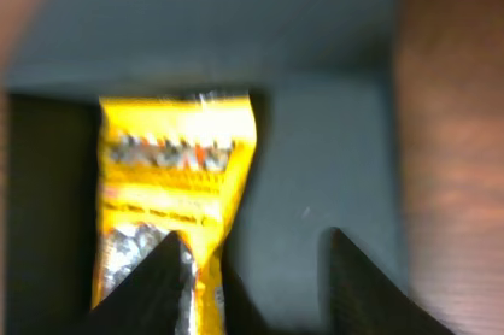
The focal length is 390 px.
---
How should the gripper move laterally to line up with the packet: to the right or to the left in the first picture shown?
left

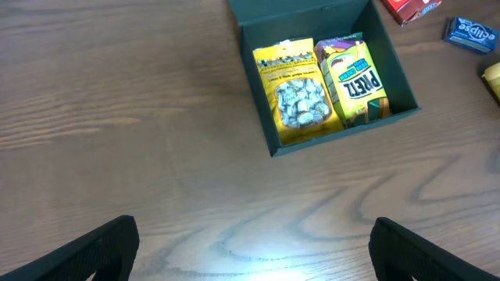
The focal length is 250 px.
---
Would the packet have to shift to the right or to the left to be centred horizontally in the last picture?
left

